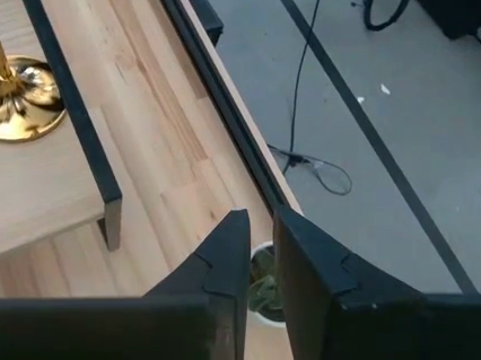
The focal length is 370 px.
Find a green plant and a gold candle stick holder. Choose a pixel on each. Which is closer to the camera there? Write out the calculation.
Green plant: at (265, 297), depth ≈ 31.7 cm
Gold candle stick holder: at (9, 95), depth ≈ 23.4 cm
Depths: 23.4 < 31.7
Closer: gold candle stick holder
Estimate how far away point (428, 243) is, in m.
1.50
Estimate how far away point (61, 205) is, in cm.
23.4
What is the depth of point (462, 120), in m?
1.84
